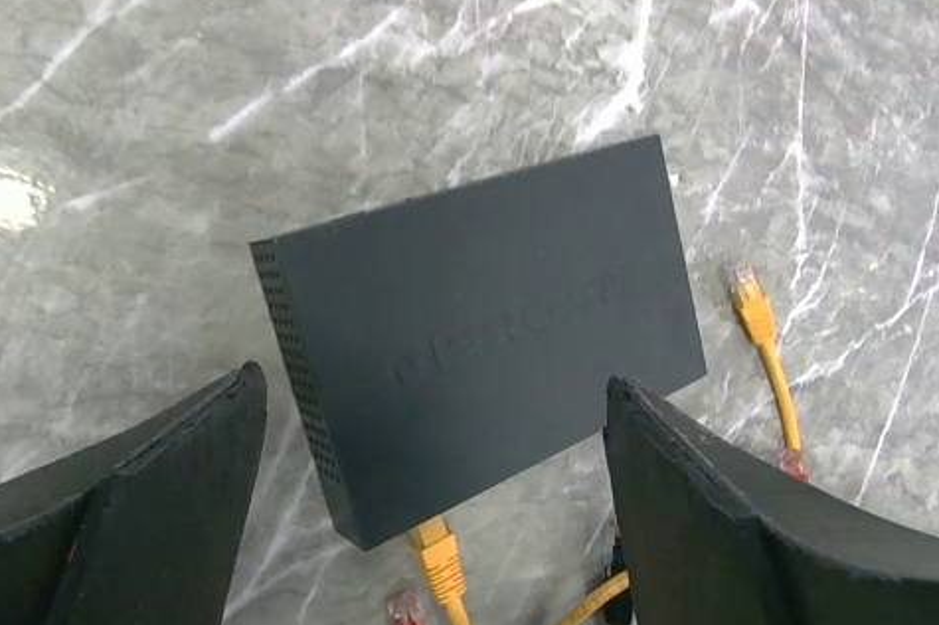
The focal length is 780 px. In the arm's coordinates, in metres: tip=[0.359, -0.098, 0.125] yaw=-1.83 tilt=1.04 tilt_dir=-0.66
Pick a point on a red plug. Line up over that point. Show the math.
Red plug: pixel (408, 624)
Spot straight below the gripper: (254, 363)
Offset right in the image ~ 0.055 m
Offset up in the image ~ -0.092 m
Image right, in the arm's axes = (cos(yaw), sin(yaw)) = (cos(-1.83), sin(-1.83)) = (-0.256, -0.967)
Image up, in the arm's axes = (-sin(yaw), cos(yaw)) = (0.967, -0.256)
Move = offset right * image right + offset up * image up = 0.055 * (-0.256, -0.967) + (-0.092) * (0.967, -0.256) = (-0.103, -0.030) m
Target = tip + move = (0.359, -0.098) + (-0.103, -0.030) = (0.256, -0.128) m
Distance to move = sqrt((-0.103)**2 + (-0.030)**2) = 0.107 m
Already lined up (within 0.02 m)? 0.107 >= 0.02, so no
